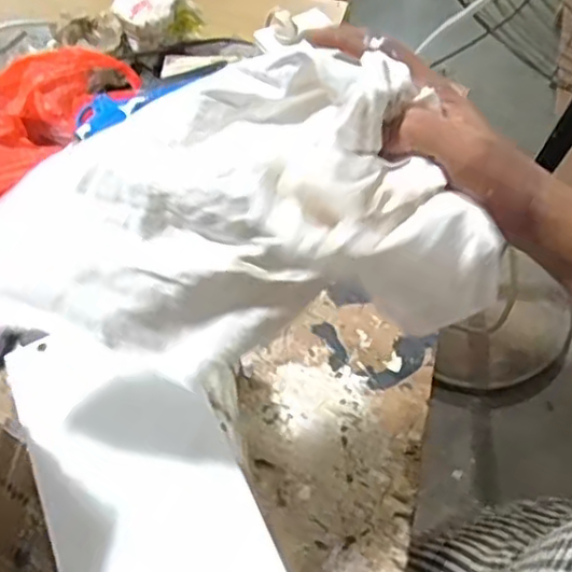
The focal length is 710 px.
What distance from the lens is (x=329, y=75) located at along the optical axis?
34.7cm

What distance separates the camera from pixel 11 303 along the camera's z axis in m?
0.41

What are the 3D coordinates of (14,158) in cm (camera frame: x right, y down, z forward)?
(-26.5, -12.4, 68.1)

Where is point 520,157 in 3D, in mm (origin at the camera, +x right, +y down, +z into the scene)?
(125, -68, 378)

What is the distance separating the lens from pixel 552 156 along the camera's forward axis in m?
1.02

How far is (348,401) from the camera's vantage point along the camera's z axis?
609 mm

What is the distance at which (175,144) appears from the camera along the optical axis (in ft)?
1.25

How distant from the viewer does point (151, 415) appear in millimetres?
511

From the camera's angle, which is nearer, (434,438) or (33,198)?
(33,198)

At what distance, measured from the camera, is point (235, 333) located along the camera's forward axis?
400 millimetres

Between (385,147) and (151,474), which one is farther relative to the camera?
(151,474)

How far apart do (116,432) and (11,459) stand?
0.331 ft

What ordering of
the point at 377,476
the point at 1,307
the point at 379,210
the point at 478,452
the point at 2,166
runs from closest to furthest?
the point at 379,210
the point at 1,307
the point at 377,476
the point at 2,166
the point at 478,452

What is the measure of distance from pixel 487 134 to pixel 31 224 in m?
0.26

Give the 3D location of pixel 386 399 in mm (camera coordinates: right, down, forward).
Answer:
(84, 95, 605)

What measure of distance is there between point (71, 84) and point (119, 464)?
42.0cm

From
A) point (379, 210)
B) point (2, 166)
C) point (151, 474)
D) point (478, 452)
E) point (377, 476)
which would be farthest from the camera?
point (478, 452)

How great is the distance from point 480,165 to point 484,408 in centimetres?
106.0

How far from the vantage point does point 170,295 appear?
381 mm

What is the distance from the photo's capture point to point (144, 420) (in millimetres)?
510

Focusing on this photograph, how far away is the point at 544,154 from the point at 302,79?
0.78m

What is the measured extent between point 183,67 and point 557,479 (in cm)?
100.9

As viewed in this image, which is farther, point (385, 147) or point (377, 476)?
point (377, 476)
